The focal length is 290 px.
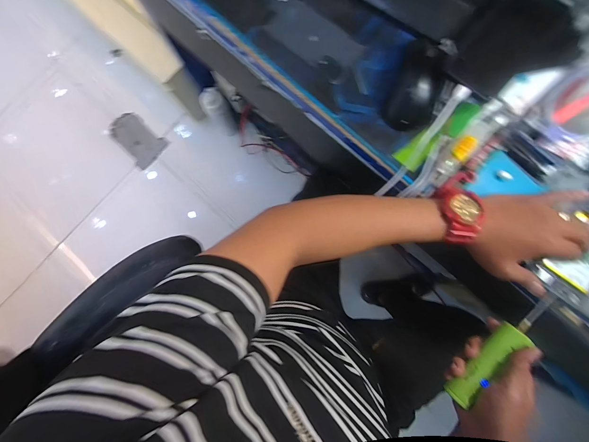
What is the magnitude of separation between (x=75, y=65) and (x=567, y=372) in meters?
2.328

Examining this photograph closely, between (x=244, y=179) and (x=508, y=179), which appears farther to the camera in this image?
(x=244, y=179)

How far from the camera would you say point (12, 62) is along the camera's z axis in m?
1.512

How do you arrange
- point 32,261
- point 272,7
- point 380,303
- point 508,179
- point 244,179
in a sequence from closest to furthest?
point 508,179 → point 272,7 → point 380,303 → point 244,179 → point 32,261

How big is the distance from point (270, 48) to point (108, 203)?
1159 mm

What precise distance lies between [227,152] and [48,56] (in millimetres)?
1213

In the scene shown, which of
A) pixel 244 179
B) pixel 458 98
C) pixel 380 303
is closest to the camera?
pixel 458 98

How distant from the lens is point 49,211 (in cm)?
171.7

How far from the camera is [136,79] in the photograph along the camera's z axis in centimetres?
169.2

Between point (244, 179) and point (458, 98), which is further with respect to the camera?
point (244, 179)

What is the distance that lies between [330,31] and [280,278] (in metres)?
0.373

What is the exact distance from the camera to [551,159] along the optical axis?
37.8 cm

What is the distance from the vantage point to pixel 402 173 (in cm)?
40.8

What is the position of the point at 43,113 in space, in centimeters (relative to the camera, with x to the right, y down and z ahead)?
(-140.8, -60.4, 162.2)

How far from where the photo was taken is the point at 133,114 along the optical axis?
1.251m

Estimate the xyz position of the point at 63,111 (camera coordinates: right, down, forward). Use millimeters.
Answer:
(-1335, -633, 1670)

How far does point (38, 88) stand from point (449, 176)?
6.835 feet

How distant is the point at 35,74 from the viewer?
153.2cm

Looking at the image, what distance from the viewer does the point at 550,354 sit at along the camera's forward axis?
584 millimetres

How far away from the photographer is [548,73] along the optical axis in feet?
1.203

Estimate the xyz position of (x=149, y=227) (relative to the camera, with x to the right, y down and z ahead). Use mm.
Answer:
(-655, 29, 1306)

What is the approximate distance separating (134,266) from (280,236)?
0.326m

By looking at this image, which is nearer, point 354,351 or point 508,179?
point 508,179
